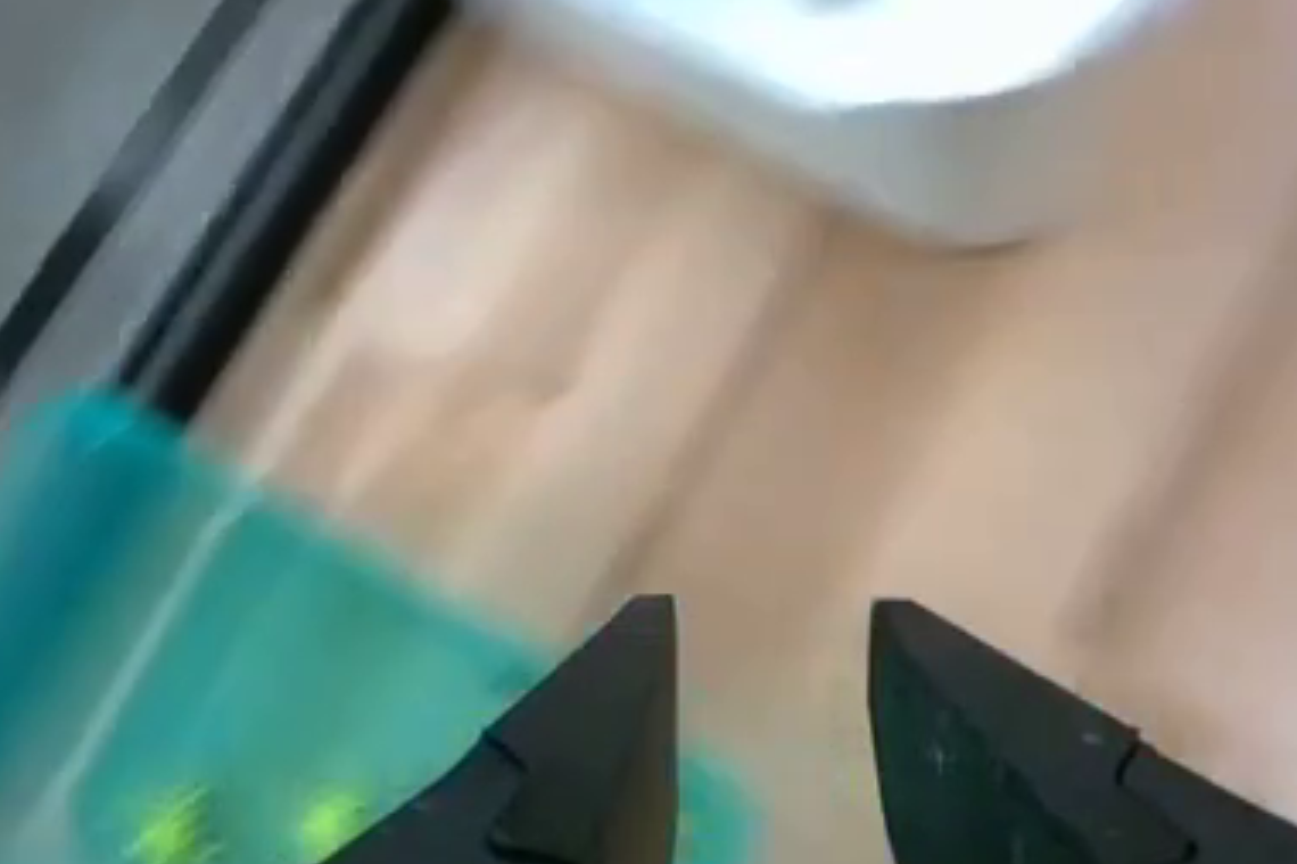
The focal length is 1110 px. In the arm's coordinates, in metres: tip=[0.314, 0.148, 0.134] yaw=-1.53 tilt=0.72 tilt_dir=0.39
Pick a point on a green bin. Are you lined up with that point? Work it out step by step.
Green bin: pixel (223, 787)
Where the gripper would land, going straight down: (913, 742)
Error right in the picture ≈ -0.173 m
Error up in the picture ≈ -0.008 m
Picture right, in the arm's axes = (cos(yaw), sin(yaw)) = (cos(-1.53), sin(-1.53)) = (0.041, -0.999)
Picture up, in the arm's axes = (-sin(yaw), cos(yaw)) = (0.999, 0.041)
Move = error right * picture right + error up * picture up = -0.173 * (0.041, -0.999) + (-0.008) * (0.999, 0.041) = (-0.015, 0.172) m
New position = tip + move = (0.314, 0.148) + (-0.015, 0.172) = (0.299, 0.320) m
Length of the move = sqrt((-0.015)^2 + 0.172^2) = 0.173 m
Lined up (within 0.02 m)? 0.173 >= 0.02, so no
